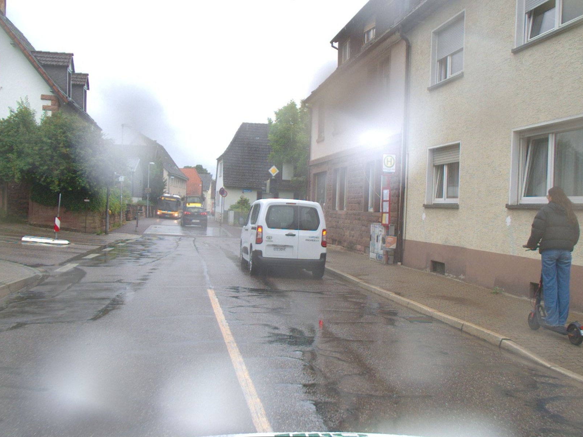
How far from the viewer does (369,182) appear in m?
20.4

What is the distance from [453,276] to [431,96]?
14.9 ft

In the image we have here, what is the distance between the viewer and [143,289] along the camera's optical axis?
1088 centimetres

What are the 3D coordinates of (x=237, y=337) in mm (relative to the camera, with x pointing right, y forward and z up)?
(-656, 7067, -1366)

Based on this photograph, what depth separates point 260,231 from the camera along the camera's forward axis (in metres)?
13.4

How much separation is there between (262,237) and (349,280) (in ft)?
7.76

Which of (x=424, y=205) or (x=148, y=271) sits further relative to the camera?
(x=424, y=205)

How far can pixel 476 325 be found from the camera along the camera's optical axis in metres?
8.07

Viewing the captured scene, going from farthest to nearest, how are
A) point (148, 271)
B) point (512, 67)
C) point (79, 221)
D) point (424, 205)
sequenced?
1. point (79, 221)
2. point (424, 205)
3. point (148, 271)
4. point (512, 67)

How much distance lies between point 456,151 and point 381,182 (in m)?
5.31

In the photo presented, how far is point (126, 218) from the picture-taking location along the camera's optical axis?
43817mm

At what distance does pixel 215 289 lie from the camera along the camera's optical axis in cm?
1108

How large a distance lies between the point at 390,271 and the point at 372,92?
746cm

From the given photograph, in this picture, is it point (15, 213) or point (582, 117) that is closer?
point (582, 117)

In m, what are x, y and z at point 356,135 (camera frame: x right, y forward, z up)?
(2.39, 21.70, 2.91)

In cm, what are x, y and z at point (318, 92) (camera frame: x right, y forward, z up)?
(120, 2592, 531)

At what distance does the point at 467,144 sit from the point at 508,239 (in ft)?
8.64

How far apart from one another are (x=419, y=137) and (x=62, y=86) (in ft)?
72.6

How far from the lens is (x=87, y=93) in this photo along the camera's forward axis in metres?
37.0

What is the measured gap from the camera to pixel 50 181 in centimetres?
2571

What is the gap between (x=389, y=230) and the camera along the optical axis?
1701cm

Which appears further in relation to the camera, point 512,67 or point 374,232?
point 374,232

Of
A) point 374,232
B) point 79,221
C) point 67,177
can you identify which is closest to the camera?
point 374,232
